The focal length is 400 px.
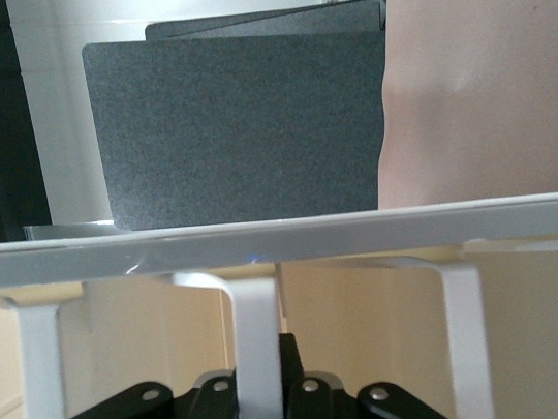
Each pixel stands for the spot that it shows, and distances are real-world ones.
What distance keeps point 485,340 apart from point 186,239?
0.10 metres

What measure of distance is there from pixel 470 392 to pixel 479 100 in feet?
0.73

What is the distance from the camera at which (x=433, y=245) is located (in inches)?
4.76

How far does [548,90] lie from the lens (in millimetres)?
208

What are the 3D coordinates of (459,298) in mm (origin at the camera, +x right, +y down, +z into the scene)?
(59, 29, 127)

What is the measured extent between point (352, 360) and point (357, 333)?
0.058 ft

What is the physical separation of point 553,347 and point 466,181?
0.515 ft

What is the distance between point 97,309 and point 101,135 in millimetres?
2589

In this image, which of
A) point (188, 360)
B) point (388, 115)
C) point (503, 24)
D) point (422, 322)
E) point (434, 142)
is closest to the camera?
point (422, 322)

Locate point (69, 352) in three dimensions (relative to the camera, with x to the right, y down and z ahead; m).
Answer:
(-0.066, 0.045, 0.127)

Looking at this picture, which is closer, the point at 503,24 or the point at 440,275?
the point at 440,275

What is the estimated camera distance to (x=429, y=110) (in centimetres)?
36.9

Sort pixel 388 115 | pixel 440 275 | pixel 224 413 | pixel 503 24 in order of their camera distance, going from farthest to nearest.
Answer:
pixel 388 115
pixel 503 24
pixel 440 275
pixel 224 413

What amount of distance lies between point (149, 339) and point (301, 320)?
0.337ft

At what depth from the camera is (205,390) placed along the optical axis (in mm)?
117

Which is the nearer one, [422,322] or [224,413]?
[224,413]

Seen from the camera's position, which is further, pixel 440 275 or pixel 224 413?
pixel 440 275

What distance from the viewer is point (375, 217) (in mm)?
120

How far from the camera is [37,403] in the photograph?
121 millimetres

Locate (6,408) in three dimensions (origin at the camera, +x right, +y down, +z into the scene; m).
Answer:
(-0.129, 0.094, 0.193)

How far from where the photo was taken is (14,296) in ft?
0.41

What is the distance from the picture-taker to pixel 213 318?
25.2cm

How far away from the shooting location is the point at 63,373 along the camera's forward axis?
0.405 feet
